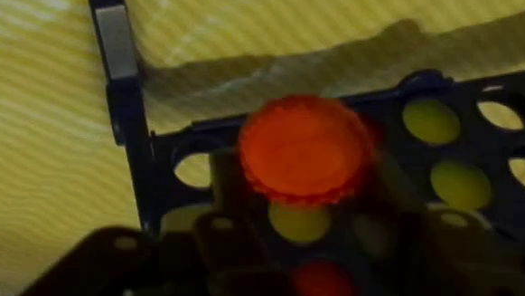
Check whether the width of the orange-red disc @ (x=303, y=144) is under 7 centimetres. (yes/no)
yes
What is the distance between the camera and the orange-red disc @ (x=303, y=144) (centimeters)?
15.6 centimetres
